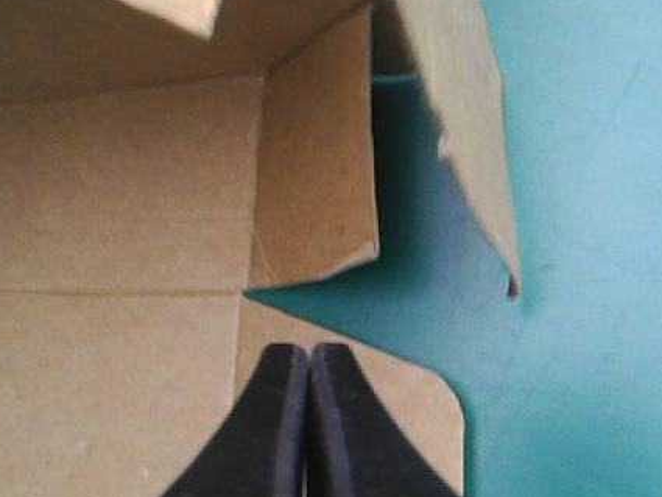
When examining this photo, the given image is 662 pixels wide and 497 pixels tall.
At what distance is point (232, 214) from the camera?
330 mm

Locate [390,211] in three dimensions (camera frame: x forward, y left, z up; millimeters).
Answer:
(311, -24, 15)

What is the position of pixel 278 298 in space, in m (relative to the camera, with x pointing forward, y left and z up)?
(0.319, 0.022, -0.021)

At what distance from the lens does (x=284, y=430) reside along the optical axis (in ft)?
0.30

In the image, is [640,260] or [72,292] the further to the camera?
[72,292]

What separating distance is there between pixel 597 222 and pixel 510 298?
1.64 inches

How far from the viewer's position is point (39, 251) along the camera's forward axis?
1.185 feet

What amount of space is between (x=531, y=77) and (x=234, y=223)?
13.6 centimetres

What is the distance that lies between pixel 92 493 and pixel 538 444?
18.3 cm

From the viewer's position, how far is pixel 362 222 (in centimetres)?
26.8

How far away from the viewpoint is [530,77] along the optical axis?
0.30m

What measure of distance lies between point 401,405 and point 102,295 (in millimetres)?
144

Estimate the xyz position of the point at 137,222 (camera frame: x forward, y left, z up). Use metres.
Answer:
(0.346, 0.088, 0.012)

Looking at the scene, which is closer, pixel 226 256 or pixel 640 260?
pixel 640 260

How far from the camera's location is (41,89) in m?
0.36

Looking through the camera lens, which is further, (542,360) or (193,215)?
(193,215)

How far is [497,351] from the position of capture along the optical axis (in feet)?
0.94

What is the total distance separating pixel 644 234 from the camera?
11.01 inches

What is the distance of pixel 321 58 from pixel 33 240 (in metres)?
0.17

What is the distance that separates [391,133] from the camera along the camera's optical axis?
31.7cm

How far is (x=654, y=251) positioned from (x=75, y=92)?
10.29 inches
